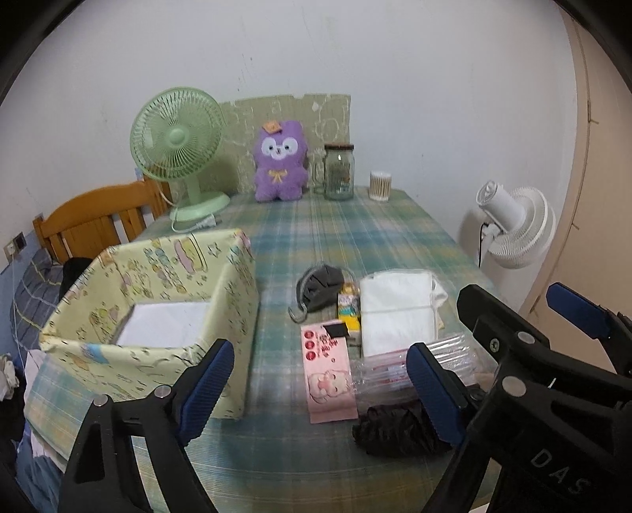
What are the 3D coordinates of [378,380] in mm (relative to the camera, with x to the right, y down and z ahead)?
(48, 84, 179)

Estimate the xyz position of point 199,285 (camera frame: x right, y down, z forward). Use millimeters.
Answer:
(-136, 11, 256)

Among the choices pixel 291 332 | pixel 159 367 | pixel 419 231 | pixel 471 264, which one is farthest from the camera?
pixel 419 231

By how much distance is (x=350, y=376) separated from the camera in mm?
192

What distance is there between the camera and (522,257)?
517 millimetres

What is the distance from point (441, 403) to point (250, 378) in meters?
0.183

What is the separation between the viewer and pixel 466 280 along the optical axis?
0.319m

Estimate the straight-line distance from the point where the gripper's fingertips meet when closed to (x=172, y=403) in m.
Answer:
0.084

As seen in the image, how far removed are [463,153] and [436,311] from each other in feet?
2.298

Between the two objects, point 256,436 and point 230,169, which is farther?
point 230,169

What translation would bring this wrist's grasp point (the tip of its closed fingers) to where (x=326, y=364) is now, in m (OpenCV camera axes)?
(0.007, 0.041, 0.070)

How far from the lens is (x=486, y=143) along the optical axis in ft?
1.928

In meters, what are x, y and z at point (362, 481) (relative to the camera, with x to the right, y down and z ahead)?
(0.033, 0.152, 0.130)

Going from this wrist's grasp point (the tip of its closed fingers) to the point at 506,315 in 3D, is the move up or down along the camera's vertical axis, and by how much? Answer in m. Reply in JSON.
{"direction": "up", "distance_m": 0.020}

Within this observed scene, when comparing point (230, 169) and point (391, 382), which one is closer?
point (391, 382)

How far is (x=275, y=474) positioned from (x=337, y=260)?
29.2 cm

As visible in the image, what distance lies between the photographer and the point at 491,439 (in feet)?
0.131

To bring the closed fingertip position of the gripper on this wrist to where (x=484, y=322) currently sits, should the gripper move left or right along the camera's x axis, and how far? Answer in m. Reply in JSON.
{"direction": "right", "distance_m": 0.064}

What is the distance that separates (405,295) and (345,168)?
1.437ft

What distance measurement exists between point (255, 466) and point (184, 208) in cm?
59.5

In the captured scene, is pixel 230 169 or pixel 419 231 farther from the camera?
pixel 230 169

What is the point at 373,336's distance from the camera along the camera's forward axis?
20.7 centimetres

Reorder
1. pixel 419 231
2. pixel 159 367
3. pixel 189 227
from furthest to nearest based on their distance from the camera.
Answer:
pixel 189 227 → pixel 419 231 → pixel 159 367

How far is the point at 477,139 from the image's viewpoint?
0.582 metres

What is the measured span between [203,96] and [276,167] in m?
0.256

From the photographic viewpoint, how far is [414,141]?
1.978 feet

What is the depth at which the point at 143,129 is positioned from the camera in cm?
33.8
